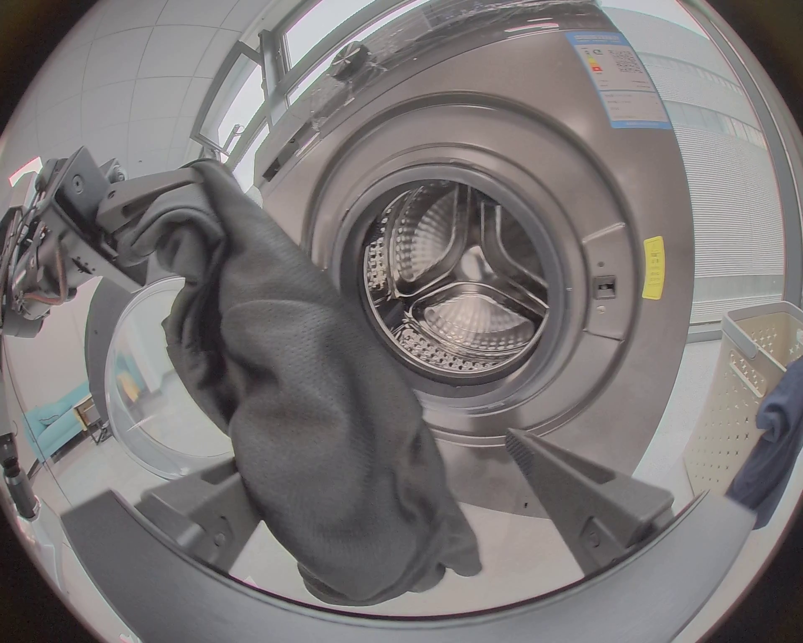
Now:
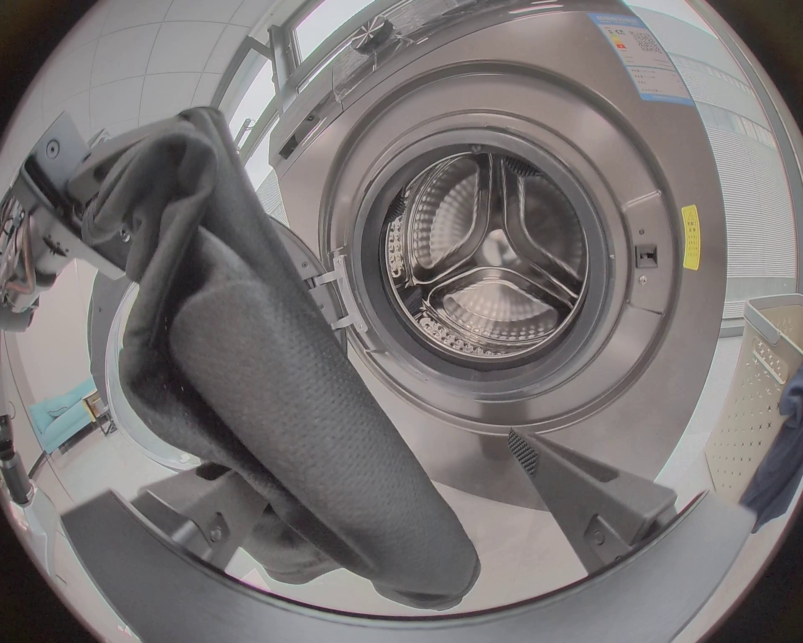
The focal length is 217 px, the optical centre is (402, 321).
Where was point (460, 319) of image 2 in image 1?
[441, 330]
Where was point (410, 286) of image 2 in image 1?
[393, 298]
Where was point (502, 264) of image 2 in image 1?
[481, 277]
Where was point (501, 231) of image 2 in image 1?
[478, 247]
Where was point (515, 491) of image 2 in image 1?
[491, 495]
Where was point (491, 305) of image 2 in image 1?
[472, 316]
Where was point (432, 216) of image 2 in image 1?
[415, 229]
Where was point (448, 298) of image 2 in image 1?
[429, 310]
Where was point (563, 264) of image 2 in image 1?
[538, 279]
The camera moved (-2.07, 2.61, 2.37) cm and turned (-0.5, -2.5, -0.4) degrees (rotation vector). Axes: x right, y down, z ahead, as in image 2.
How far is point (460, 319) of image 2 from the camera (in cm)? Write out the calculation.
Same point in image 1: (441, 330)
Lens distortion: small
Without the rotation = (441, 330) rotated by (0.5, 2.5, 0.4) degrees = (451, 328)
Disparity in x = 451 − 460 = -9 px, too small to triangulate
Depth by eye ≈ 57.2 cm
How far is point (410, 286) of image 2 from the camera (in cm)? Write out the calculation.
Same point in image 1: (393, 298)
Lens distortion: small
Without the rotation = (393, 298) rotated by (0.5, 2.5, 0.4) degrees = (403, 296)
Disparity in y = 296 − 286 = 10 px
Pixels from centre = 296 − 321 = -25 px
Depth = (focal length × move down − pixels from centre × move ahead) ÷ disparity = (217 × 2.61 − (-25) × 2.37) ÷ 10 = (566.37 − (-59.25)) ÷ 10 = 625.62 ÷ 10 = 62.6 cm
